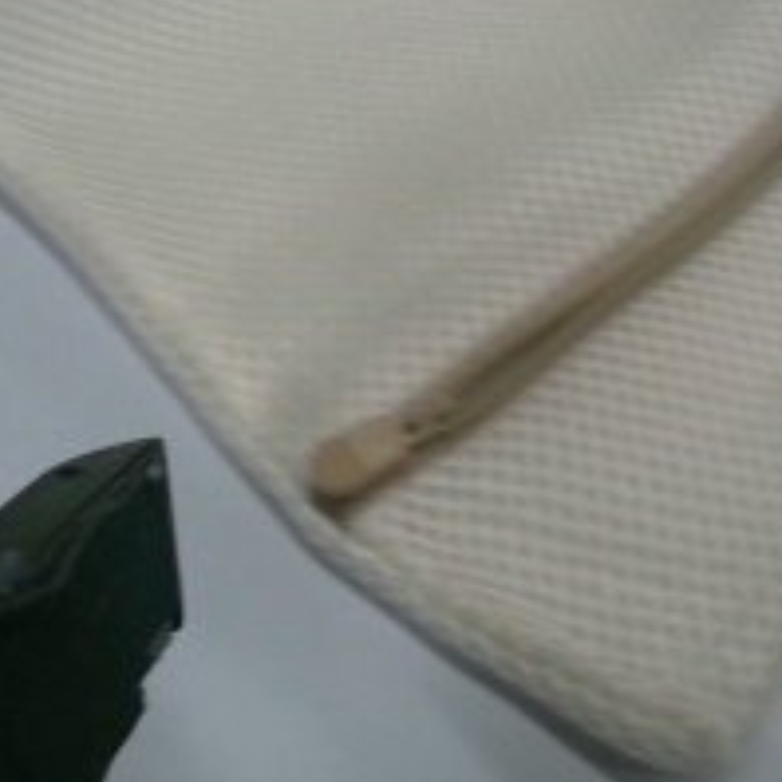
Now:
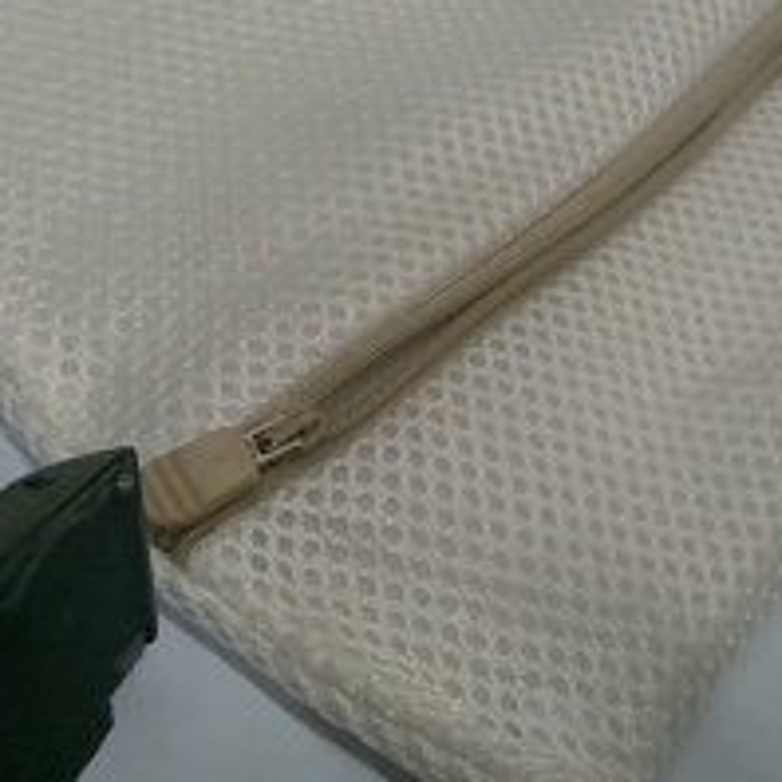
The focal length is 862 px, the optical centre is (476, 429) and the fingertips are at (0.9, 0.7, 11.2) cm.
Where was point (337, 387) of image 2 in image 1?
[471, 381]
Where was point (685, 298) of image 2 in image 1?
[779, 293]
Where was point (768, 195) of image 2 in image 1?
out of view
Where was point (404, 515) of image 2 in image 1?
[532, 486]
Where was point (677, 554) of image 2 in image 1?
[777, 517]
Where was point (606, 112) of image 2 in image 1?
[700, 134]
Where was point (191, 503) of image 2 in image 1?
[356, 476]
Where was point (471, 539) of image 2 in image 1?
[590, 505]
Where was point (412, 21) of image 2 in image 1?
[525, 70]
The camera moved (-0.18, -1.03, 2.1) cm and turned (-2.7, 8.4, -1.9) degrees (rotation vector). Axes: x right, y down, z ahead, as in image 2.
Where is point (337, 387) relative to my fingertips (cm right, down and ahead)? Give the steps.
Match in image 1: (471, 381)
Lens distortion: small
Corrected for the turn = (471, 381) rotated by (2.7, -8.4, 1.9) degrees = (346, 337)
Disparity in y = 337 - 387 = -50 px
Pixels from centre = 337 - 429 = -92 px
Depth = (focal length * move down - pixels from centre * move ahead) / disparity = (862 * (-1.03) - (-92) * 2.1) / (-50) = (-887.86 - (-193.2)) / (-50) = -694.66 / (-50) = 13.9 cm
Right of the camera = (x - centre x) * depth / focal length = (337 - 476) * 13.9 / 862 = -2.2 cm
Down from the camera = (y - centre y) * depth / focal length = (387 - 429) * 13.9 / 862 = -0.7 cm
Offset = (right, down, depth) - fingertips = (-2.2, -0.7, 13.9) - (0.9, 0.7, 11.2) = (-3.1, -1.4, 2.7) cm
Between the fingers? no
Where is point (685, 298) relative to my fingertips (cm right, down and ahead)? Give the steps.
Match in image 1: (779, 293)
Lens distortion: small
Corrected for the turn = (779, 293) rotated by (2.7, -8.4, 1.9) degrees = (650, 265)
Disparity in x = 650 - 685 = -35 px
Pixels from centre = 650 - 476 = 174 px
Depth = (focal length * move right - pixels from centre * move ahead) / disparity = (862 * (-0.18) - 174 * 2.1) / (-35) = (-155.16 - 365.4) / (-35) = -520.56 / (-35) = 14.9 cm
Right of the camera = (x - centre x) * depth / focal length = (685 - 476) * 14.9 / 862 = 3.6 cm
Down from the camera = (y - centre y) * depth / focal length = (298 - 429) * 14.9 / 862 = -2.3 cm
Offset = (right, down, depth) - fingertips = (3.6, -2.3, 14.9) - (0.9, 0.7, 11.2) = (2.7, -3.0, 3.7) cm
Between the fingers? no
